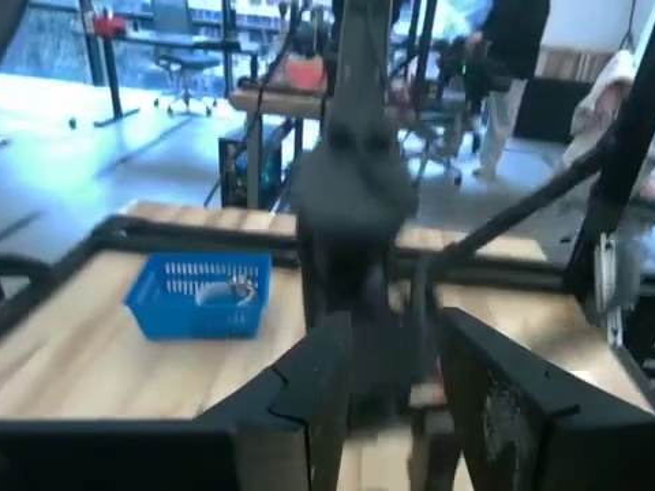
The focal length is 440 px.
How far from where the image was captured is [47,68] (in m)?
4.56

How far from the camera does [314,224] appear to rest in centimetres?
21.6

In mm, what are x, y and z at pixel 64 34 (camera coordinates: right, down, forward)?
(-2506, -2021, 4406)

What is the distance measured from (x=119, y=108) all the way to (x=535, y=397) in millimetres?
5099

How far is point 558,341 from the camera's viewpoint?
1.808 feet

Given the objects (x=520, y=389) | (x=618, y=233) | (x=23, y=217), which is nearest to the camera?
(x=520, y=389)

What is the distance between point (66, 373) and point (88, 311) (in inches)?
4.15

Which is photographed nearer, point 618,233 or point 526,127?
point 618,233

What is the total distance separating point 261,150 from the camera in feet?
6.84

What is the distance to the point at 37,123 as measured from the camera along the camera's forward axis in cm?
409.0

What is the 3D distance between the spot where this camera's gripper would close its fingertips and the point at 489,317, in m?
0.53

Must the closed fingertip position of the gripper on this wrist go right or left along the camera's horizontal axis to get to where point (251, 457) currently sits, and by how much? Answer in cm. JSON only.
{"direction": "left", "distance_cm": 2.4}

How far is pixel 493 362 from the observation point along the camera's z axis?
0.07 meters

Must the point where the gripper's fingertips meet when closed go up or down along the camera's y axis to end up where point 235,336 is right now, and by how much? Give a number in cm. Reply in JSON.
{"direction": "down", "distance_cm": 8.6}

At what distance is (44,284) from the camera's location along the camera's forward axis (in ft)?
1.91

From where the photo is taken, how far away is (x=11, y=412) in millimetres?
424

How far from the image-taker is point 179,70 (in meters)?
4.57

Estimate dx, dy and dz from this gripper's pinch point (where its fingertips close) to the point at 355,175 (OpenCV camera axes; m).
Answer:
(-0.003, -0.056, 0.117)

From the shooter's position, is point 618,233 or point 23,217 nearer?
point 618,233

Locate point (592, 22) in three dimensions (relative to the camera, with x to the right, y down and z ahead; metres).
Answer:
(2.334, -1.963, 3.706)

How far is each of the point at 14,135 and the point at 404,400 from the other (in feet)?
14.73

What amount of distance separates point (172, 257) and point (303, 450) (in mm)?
568

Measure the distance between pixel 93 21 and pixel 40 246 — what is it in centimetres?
284.3

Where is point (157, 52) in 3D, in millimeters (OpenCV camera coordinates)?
(-1671, -1912, 4497)

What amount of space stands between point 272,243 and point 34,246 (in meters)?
2.10

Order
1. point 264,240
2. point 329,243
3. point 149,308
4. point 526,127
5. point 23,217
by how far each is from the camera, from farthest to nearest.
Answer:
point 526,127
point 23,217
point 264,240
point 149,308
point 329,243

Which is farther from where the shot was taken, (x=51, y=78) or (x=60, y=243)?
(x=51, y=78)
